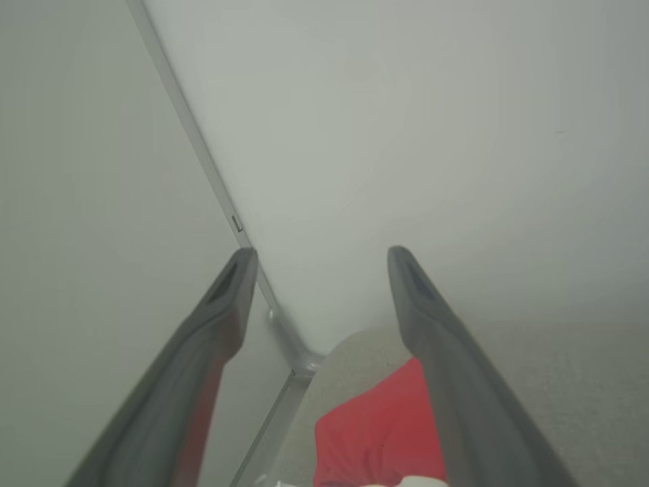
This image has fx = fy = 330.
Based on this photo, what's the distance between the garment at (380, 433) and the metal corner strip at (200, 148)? The real-world distance between the garment at (380, 433) and the metal corner strip at (200, 148) is approximately 57.4 cm.
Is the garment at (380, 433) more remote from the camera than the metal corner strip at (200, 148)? No
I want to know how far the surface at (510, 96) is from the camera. Along the camera's viewing axis, the surface at (510, 96) is 40.6 cm out.
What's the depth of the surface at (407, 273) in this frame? The surface at (407, 273) is at a depth of 8.7 cm.
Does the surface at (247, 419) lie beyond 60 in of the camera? No
